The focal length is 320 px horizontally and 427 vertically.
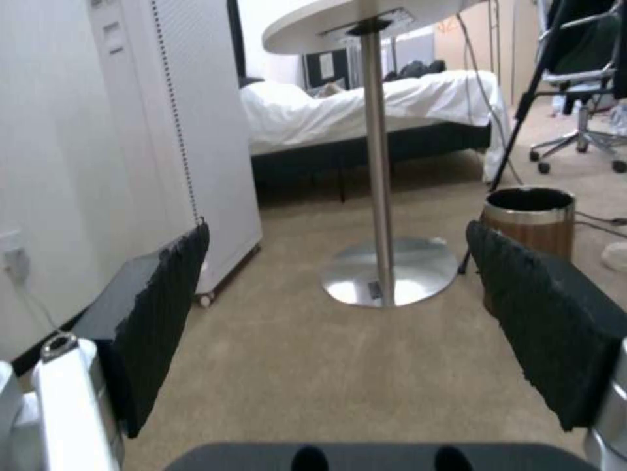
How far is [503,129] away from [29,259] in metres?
2.18

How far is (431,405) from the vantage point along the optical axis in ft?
2.18

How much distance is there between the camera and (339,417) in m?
0.68

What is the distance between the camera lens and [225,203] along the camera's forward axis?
141.5 cm

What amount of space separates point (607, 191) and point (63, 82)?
2.41 meters

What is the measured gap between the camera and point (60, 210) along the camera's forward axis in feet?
4.23

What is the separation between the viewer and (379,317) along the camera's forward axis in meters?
0.95

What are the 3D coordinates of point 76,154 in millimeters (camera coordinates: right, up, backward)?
(-1033, 260, -1368)

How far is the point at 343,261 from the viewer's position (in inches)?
50.65

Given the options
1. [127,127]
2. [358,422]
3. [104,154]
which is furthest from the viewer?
[104,154]

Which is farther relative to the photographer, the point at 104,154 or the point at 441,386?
the point at 104,154

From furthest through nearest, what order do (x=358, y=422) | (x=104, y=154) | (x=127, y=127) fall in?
(x=104, y=154) → (x=127, y=127) → (x=358, y=422)

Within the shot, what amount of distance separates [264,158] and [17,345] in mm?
1417

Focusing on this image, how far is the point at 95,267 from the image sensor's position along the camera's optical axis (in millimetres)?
1425

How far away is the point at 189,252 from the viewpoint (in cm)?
11.0

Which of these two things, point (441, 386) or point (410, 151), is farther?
point (410, 151)

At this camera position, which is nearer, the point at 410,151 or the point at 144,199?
the point at 144,199

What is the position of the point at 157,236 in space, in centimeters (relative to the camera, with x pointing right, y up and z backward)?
(-56.2, -0.7, -112.9)

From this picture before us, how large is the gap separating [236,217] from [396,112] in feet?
3.29

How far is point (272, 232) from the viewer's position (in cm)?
182.6

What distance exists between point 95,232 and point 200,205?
1.936 ft

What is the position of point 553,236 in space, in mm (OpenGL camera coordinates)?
(512, -4, -675)

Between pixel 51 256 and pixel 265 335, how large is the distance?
950 mm
